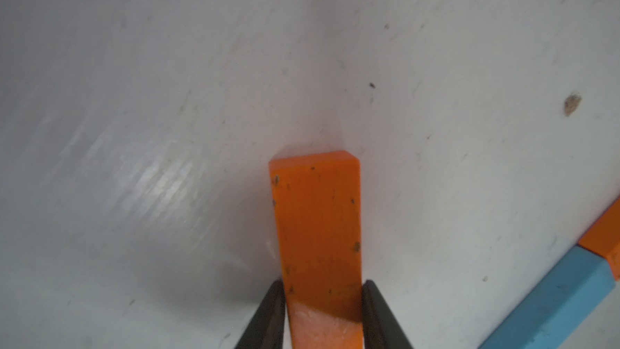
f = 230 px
Question: Measured only along the gripper's pointing direction, how far away from the fingertips is the blue block at [579, 281]? Tell me briefly.
Answer: Around 2.3 cm forward.

Question: How do I get my jaws over to the orange block at [315, 183]? Need all three directions. Answer in a sentence.
Answer: Go 0.2 cm right, 4.9 cm up and 0.3 cm back.

Question: The blue block at [579, 281]: left or right of the hand? Tell me briefly.
Answer: Confirmed: right.

